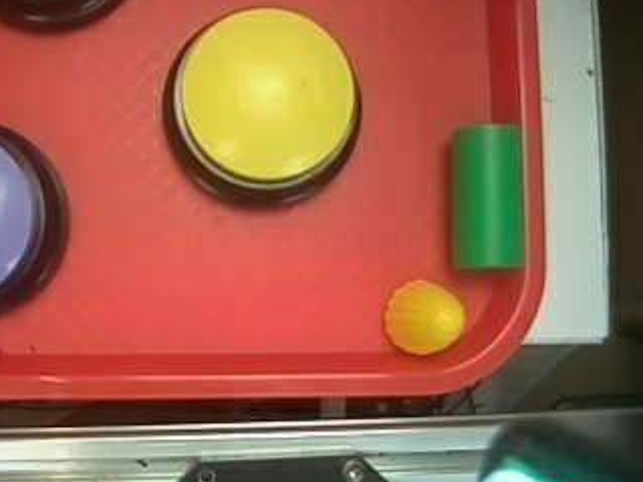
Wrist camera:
<question>Would you say pixel (517,83) sits under 20 centimeters away from the camera? Answer yes or no.</question>
<answer>no</answer>
<question>Which one is farther, camera-wise: pixel (472,370) or pixel (15,236)? Reply in plain English.</question>
<answer>That would be pixel (472,370).</answer>
<question>Estimate the distance that separates pixel (3,364) and pixel (15,236). (Unit: cm) Reply in plain English.</question>
<answer>Around 5.9 centimeters, point to point.</answer>
<question>Estimate the camera's range to pixel (496,130). (Unit: cm) Reply in plain English.</question>
<answer>Looks like 29.8 centimeters.</answer>
<question>Depth to pixel (361,241), please. (Unit: cm) Reply in plain English.</question>
<answer>I'd estimate 31.1 centimeters.</answer>
